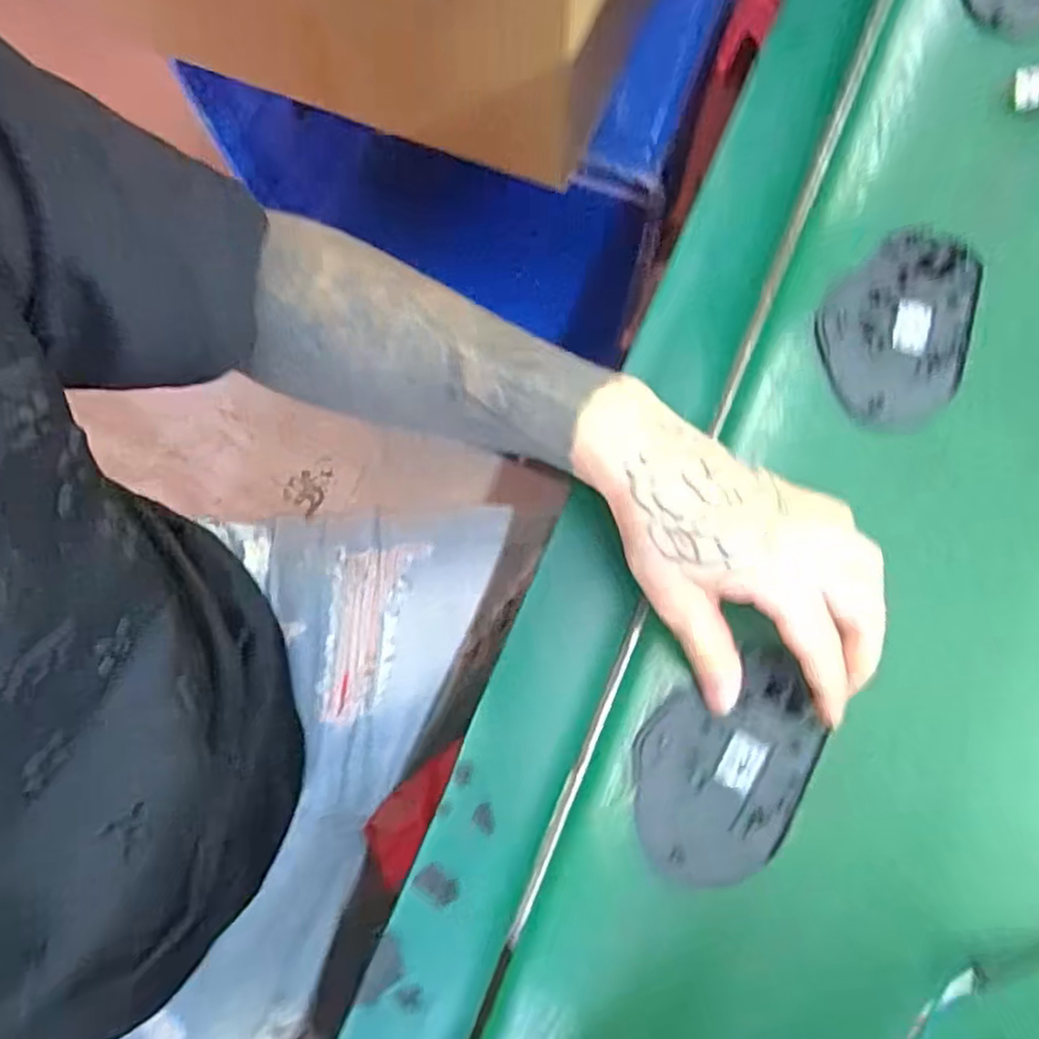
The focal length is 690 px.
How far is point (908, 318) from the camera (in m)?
0.358
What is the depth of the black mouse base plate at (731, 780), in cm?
31.6
